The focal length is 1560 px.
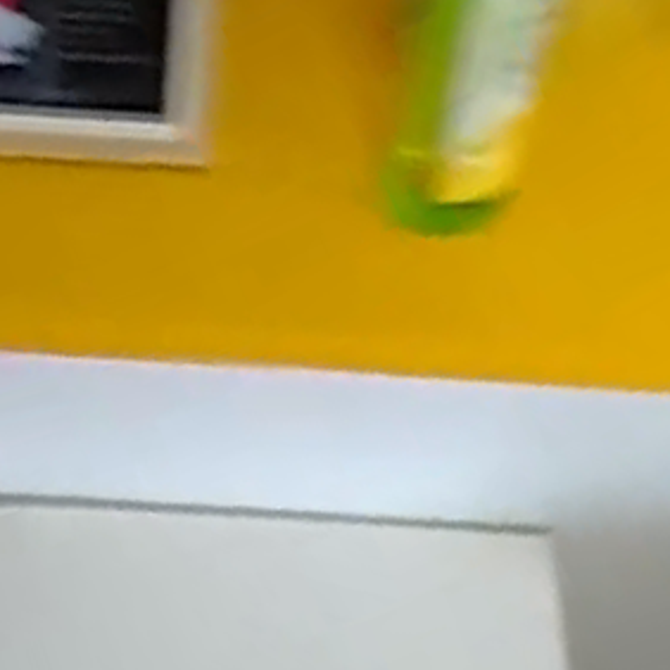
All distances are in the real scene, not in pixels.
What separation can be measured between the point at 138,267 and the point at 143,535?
0.574m

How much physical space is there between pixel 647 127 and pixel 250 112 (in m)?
0.151

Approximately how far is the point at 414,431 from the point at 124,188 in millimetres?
503

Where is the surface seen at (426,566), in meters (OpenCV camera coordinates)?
(0.063, 0.161, 1.112)

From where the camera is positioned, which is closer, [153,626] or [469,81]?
[469,81]

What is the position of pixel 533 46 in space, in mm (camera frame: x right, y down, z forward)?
(65, -94, 507)

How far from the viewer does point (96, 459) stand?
3.290ft

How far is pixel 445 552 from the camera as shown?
1.111 metres

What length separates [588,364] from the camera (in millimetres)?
528

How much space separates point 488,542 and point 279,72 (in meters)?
0.590

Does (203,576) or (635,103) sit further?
(203,576)

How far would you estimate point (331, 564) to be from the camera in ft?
3.620

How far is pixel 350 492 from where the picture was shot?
106.7cm

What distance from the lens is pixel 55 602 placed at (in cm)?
107.8

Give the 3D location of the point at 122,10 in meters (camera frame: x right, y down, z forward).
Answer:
(-0.073, -0.111, 0.527)

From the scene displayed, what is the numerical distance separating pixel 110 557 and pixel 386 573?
7.57 inches

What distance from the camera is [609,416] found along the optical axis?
1.018 metres

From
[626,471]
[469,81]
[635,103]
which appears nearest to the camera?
[469,81]

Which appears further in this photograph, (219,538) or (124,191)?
(219,538)

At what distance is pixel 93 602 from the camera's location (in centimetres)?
108.2

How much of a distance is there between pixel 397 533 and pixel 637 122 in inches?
21.98

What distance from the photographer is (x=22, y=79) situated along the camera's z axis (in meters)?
0.534

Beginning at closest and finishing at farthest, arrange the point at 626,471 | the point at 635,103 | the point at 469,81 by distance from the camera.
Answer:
the point at 469,81
the point at 635,103
the point at 626,471
